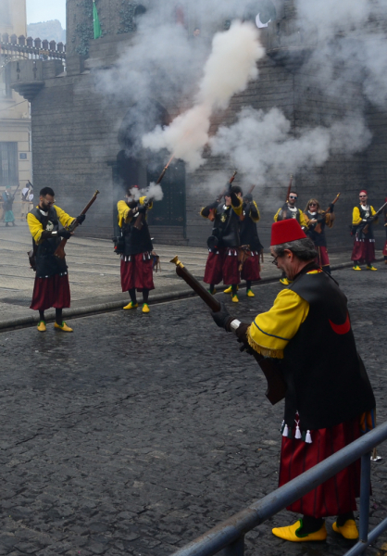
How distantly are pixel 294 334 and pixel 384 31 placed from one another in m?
14.5

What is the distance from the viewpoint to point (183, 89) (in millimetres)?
20312

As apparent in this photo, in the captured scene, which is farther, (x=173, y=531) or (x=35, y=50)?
(x=35, y=50)

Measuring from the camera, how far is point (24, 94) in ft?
80.2

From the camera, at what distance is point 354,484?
11.6 ft

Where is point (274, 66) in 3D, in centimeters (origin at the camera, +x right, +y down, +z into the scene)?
(218, -569, 1873)

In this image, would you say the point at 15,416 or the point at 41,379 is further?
the point at 41,379

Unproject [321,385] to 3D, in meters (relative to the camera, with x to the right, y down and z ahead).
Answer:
(0.65, 0.55, 3.56)

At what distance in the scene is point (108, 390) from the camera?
654cm

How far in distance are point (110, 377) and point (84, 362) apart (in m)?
0.75

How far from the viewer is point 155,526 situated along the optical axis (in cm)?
388

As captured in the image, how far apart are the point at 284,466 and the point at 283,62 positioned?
53.0 ft

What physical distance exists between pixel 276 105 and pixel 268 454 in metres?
15.2

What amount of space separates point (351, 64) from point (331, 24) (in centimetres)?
338

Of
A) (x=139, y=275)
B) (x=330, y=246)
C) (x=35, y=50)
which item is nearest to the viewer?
(x=139, y=275)

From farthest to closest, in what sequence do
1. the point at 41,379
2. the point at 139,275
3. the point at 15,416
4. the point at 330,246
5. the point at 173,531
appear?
the point at 330,246 > the point at 139,275 > the point at 41,379 > the point at 15,416 > the point at 173,531

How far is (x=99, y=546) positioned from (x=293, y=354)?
1.44m

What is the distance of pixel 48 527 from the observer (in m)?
3.88

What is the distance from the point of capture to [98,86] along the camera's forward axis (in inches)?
891

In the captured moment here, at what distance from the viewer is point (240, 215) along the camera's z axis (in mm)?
12070

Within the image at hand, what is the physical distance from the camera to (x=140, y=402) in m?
6.17

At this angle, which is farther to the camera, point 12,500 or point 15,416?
point 15,416

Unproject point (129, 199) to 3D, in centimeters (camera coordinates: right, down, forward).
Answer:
(-101, -123, 1095)
